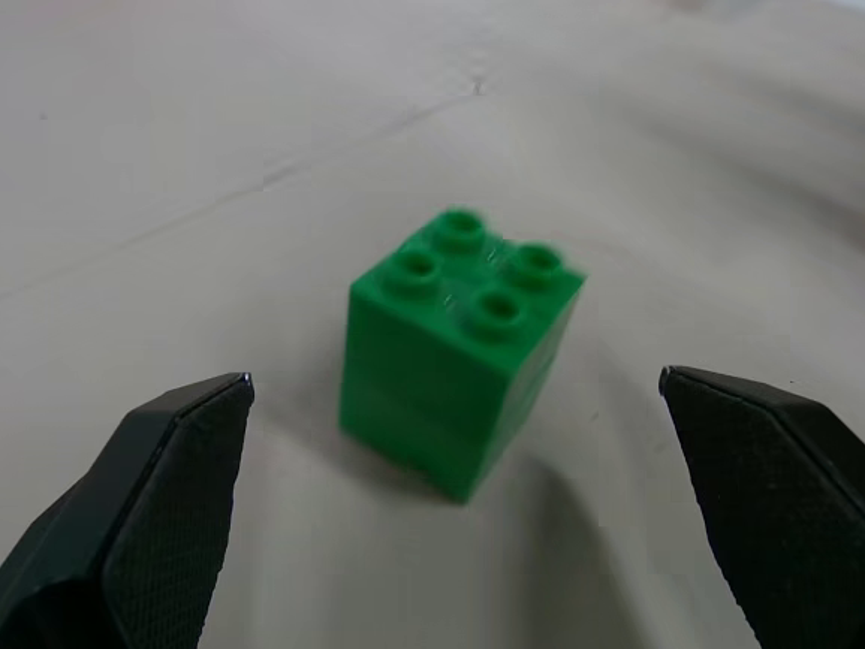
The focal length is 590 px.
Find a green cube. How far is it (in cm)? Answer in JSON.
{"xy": [458, 320], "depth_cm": 10.2}
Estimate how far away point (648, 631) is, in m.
0.106
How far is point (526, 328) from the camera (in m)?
0.102
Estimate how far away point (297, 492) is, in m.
0.122
